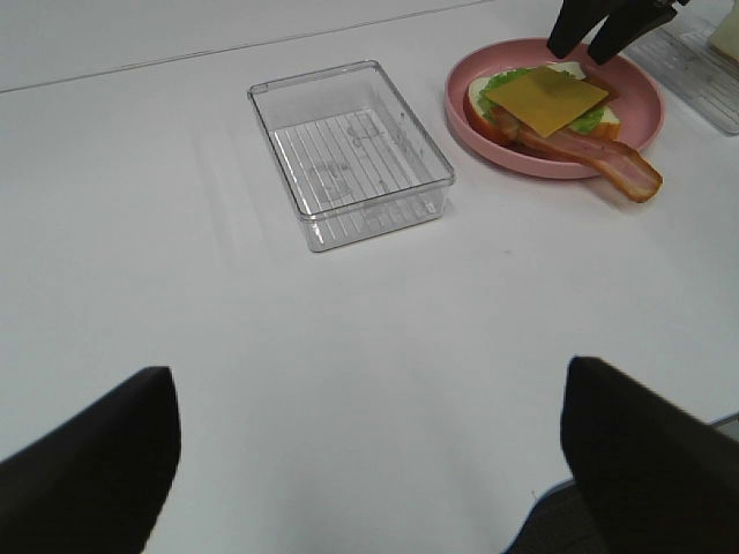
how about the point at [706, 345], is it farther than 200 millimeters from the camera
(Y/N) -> Y
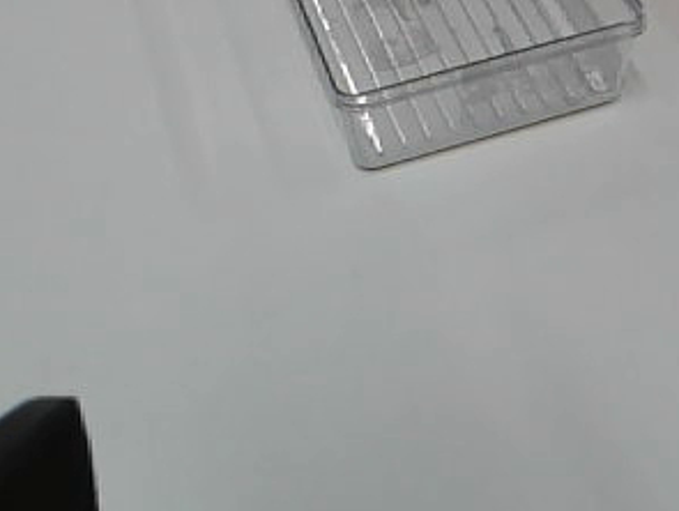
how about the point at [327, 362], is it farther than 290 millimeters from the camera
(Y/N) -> Y
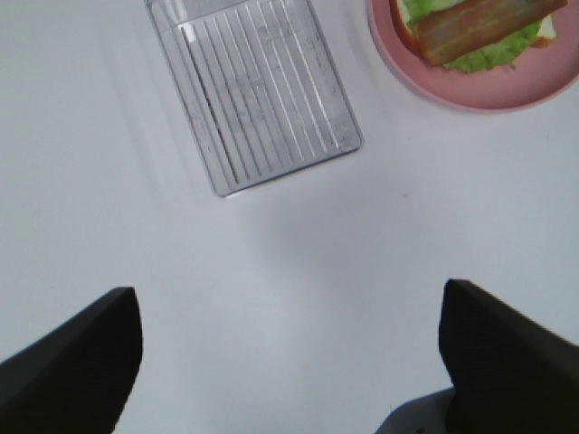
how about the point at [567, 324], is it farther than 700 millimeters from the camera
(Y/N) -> N
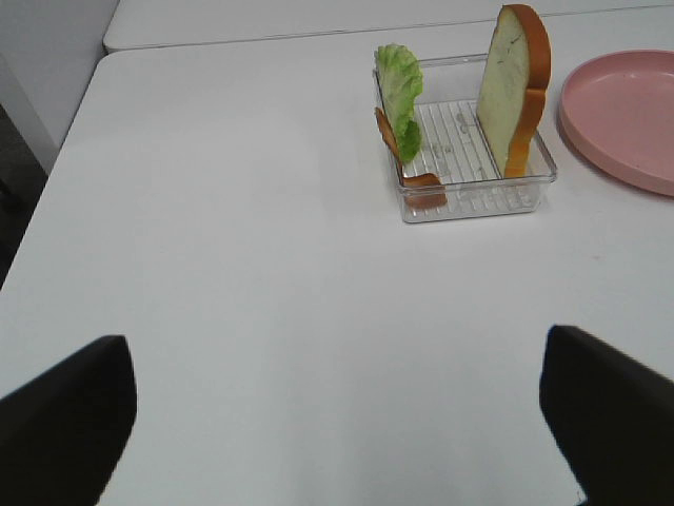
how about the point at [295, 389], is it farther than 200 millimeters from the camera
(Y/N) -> Y
